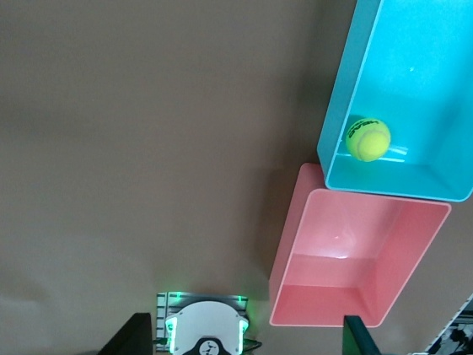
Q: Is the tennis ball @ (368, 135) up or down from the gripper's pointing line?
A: up
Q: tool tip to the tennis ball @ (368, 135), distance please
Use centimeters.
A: 38
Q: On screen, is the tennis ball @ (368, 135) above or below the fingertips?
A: above
